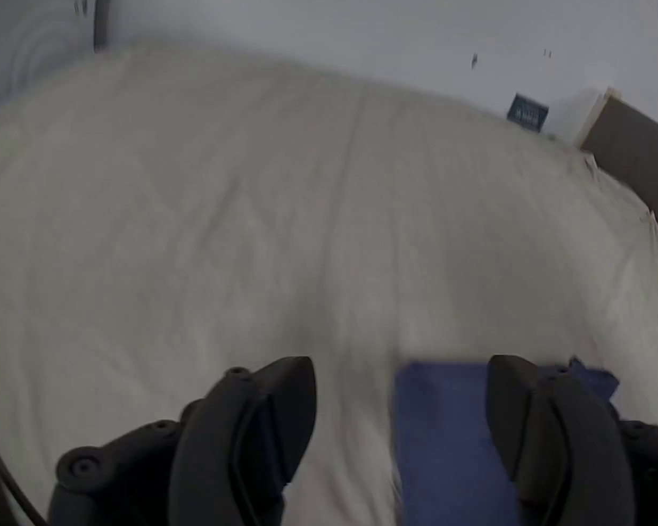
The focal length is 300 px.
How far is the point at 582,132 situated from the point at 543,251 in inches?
40.26

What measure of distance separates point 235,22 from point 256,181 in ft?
3.110

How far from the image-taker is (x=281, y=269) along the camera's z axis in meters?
0.278

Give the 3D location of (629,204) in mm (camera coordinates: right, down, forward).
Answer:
(873, -149, 564)

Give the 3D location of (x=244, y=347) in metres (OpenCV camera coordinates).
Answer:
(-0.066, 0.064, 0.224)

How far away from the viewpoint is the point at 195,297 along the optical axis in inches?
9.58

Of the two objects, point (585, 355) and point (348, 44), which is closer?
point (585, 355)

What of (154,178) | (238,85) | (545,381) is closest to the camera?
(545,381)

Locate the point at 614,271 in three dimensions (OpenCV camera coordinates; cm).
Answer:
(48.9, 3.2, 36.2)

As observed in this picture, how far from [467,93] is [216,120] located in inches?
36.95

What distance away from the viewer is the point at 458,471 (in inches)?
6.94

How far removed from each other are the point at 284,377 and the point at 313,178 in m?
0.318

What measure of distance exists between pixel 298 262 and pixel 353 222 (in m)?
0.088

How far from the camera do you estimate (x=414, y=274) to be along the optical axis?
302 mm

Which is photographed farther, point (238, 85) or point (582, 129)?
point (582, 129)

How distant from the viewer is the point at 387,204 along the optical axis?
37.1cm

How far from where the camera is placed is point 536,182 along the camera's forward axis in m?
0.523

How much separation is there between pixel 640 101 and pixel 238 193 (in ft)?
5.424

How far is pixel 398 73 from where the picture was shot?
0.920 meters

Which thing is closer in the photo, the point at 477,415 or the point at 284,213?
the point at 477,415

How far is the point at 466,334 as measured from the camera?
0.261 metres

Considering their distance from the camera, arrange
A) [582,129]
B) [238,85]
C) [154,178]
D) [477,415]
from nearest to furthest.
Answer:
[477,415]
[154,178]
[238,85]
[582,129]

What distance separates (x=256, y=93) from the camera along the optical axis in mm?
547
